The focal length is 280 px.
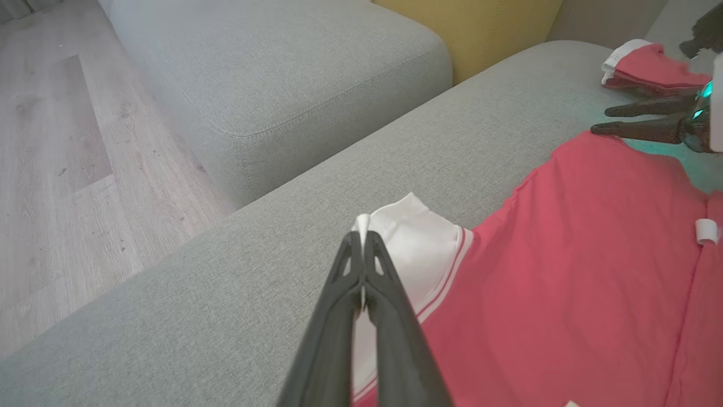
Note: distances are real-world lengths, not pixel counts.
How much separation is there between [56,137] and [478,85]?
4.857ft

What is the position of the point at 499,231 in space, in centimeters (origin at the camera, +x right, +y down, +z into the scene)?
(12.3, 1.4, 24.4)

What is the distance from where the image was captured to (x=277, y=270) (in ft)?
0.807

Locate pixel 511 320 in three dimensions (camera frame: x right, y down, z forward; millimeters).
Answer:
(114, 80, 207)

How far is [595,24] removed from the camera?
0.648 m

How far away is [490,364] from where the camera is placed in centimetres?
19.1

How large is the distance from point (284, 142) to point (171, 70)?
1.078ft

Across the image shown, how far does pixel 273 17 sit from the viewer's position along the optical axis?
1.994 feet

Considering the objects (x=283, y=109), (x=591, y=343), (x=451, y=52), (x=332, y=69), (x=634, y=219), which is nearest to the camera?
(x=591, y=343)

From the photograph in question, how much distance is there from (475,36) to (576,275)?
1.953 ft

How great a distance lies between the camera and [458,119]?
365 mm

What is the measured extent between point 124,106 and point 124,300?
1246 mm

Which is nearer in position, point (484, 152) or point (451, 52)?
point (484, 152)

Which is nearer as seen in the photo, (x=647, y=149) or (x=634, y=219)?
(x=634, y=219)

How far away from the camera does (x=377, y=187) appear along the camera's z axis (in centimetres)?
29.7

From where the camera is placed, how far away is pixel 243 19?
608mm

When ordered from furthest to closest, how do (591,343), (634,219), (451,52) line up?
(451,52), (634,219), (591,343)

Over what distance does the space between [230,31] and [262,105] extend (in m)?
0.278

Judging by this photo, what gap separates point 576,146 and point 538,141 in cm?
4.0

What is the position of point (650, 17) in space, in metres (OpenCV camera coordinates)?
(0.681, -0.465, 0.591)

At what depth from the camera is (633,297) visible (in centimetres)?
21.2

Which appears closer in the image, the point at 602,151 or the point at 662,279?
the point at 662,279

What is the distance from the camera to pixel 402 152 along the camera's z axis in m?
0.333
